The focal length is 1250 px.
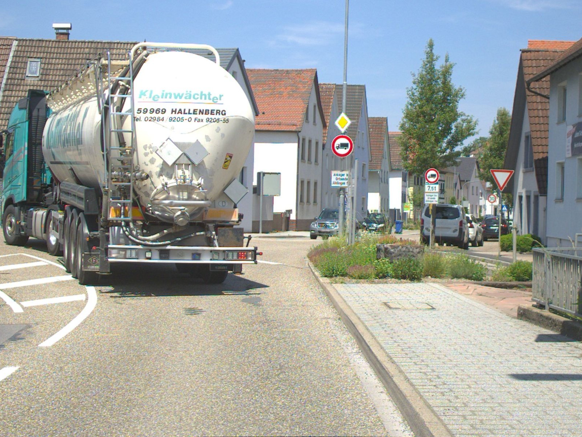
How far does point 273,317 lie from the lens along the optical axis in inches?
630

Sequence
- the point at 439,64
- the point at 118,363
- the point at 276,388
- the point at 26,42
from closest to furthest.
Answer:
the point at 276,388
the point at 118,363
the point at 439,64
the point at 26,42

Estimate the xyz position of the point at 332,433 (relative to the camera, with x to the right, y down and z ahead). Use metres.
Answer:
(0.28, 1.41, 8.25)

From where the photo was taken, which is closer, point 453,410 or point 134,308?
point 453,410

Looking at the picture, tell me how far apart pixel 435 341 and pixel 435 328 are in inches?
47.2

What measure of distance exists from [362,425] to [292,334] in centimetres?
563

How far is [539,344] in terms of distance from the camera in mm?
12165

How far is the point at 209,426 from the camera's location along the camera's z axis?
27.5 feet

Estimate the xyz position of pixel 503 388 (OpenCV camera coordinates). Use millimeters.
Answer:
(1587, 1257, 9315)

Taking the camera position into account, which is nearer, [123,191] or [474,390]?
[474,390]

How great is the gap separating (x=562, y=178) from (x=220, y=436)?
36.4m

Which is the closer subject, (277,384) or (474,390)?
(474,390)

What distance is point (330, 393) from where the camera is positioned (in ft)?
32.6

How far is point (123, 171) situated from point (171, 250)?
55.3 inches

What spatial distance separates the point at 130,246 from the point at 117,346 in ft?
19.1

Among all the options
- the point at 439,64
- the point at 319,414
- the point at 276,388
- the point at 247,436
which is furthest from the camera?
the point at 439,64

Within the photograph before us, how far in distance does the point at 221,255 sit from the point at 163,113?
7.41 ft

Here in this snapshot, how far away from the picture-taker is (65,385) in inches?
405

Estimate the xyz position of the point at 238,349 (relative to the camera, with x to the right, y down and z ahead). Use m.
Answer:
(-0.53, 1.32, 12.66)

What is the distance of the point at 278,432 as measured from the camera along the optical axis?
27.0ft

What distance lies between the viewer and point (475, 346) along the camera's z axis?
1194 cm

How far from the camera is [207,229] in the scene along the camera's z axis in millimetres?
19276

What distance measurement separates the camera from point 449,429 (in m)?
7.69
